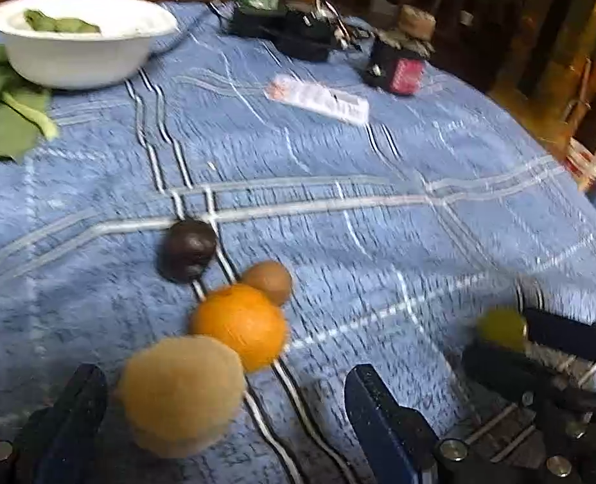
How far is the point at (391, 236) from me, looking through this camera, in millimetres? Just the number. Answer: 214
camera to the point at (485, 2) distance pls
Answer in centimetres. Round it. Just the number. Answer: 259
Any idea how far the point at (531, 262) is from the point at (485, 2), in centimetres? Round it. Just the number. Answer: 343
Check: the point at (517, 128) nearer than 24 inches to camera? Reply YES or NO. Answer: YES
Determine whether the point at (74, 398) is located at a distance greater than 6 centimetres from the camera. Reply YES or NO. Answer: YES
